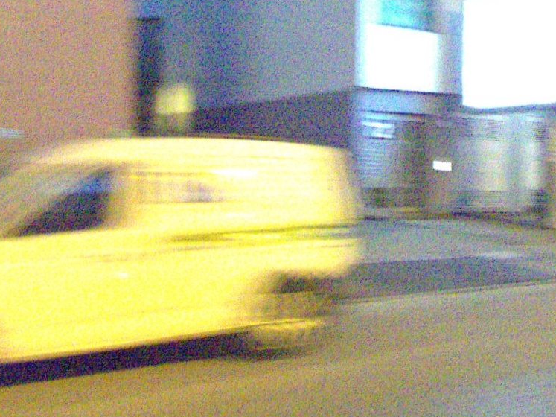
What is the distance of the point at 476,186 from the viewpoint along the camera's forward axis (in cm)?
1979

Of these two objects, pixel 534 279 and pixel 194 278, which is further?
pixel 534 279

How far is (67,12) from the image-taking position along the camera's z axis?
18.0m

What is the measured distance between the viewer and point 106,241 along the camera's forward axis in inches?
213

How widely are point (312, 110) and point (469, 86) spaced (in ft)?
14.0

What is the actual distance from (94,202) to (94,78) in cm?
1242

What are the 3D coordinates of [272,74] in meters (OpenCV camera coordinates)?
(-0.15, -3.82, 21.61)

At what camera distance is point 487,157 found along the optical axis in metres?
20.0

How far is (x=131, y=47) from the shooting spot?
1890 centimetres

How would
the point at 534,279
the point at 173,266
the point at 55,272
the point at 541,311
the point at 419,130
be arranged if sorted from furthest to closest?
1. the point at 419,130
2. the point at 534,279
3. the point at 541,311
4. the point at 173,266
5. the point at 55,272

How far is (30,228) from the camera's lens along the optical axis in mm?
5187

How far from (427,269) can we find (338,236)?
4637mm

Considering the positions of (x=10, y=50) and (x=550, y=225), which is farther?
(x=10, y=50)

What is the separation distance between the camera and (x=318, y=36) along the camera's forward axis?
19.3 m

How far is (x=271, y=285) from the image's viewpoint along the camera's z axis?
19.9ft

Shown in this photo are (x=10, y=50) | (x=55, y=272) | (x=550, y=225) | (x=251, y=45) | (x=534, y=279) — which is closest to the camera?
(x=55, y=272)

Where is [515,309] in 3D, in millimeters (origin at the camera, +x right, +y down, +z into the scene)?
(2637, 1072, 8187)

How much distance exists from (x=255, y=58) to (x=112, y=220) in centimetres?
1775

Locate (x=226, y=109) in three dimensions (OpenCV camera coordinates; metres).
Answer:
(-1.72, -3.18, 24.43)

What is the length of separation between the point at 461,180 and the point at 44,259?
627 inches

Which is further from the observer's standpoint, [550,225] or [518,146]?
[518,146]

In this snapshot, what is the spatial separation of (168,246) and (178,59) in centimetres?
2337

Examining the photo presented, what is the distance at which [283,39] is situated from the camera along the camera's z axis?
827 inches
